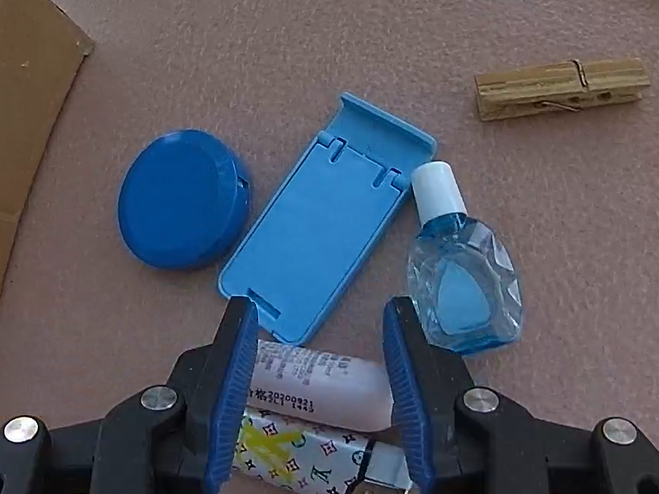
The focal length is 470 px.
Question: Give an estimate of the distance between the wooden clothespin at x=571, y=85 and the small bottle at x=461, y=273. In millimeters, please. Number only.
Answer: 68

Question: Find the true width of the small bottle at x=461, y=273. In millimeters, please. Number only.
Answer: 27

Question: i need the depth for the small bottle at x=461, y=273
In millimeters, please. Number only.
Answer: 119

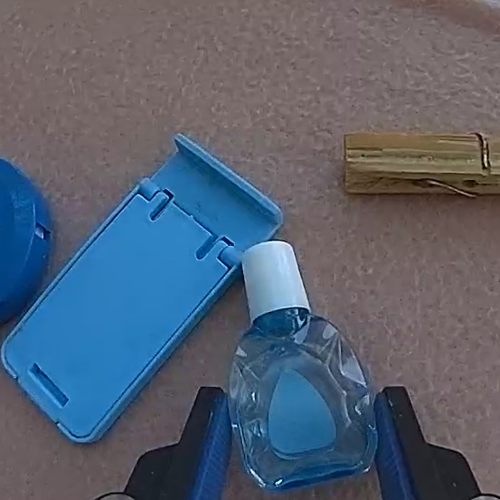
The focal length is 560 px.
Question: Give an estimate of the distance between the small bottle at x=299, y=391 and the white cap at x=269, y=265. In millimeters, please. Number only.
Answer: 30

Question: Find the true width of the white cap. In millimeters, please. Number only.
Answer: 13

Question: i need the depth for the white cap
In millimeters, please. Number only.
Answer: 125

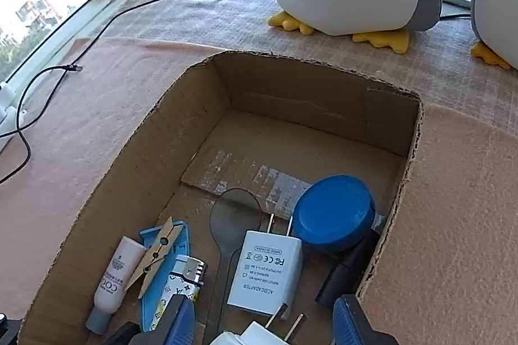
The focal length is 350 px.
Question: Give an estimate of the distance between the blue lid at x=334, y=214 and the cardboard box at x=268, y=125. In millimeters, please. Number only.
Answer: 107

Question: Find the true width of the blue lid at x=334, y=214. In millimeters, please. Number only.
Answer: 51

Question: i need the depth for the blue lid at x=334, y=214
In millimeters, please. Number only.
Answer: 196

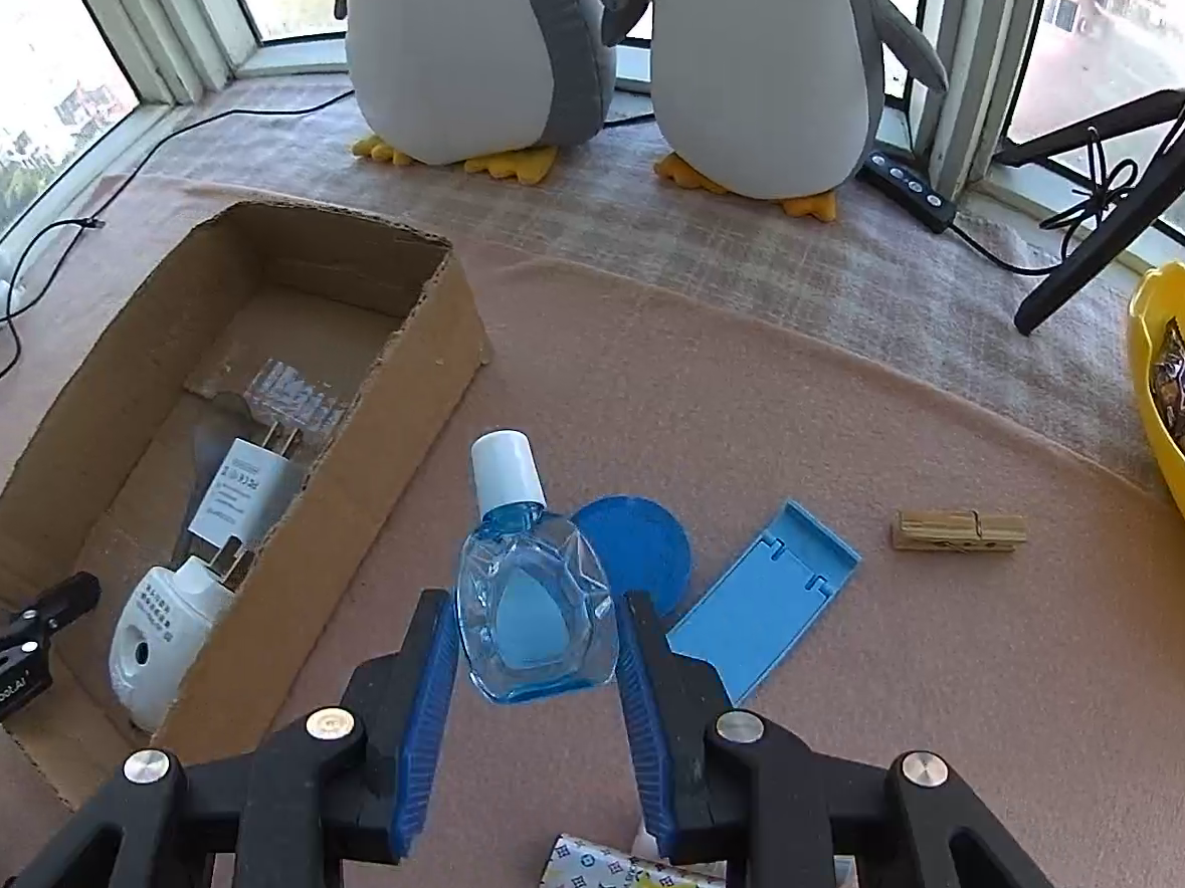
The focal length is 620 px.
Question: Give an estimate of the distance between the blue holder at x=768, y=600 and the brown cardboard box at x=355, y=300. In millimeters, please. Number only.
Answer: 238

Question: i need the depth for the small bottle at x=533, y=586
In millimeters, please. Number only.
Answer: 114

